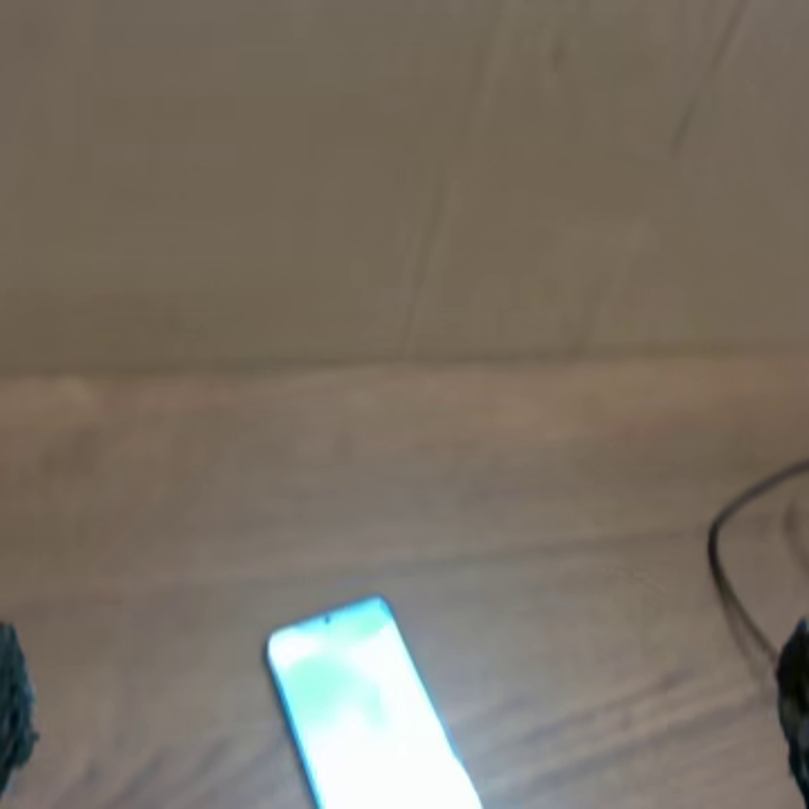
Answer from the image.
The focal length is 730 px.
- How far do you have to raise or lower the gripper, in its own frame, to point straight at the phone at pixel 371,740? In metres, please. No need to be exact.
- down: 0.25 m
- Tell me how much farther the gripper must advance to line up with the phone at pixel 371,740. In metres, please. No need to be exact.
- 0.19 m
